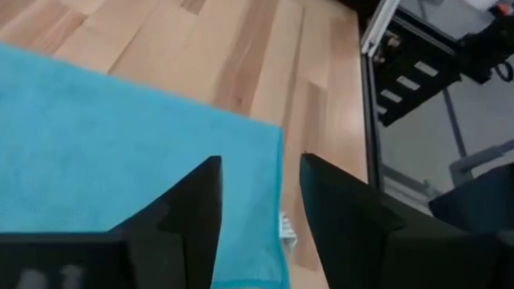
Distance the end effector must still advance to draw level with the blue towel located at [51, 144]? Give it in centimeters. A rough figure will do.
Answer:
That'd be 11 cm.
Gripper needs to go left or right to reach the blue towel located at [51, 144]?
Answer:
I'd say left.
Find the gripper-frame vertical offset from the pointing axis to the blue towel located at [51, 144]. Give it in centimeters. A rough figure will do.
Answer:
Move 4 cm down.
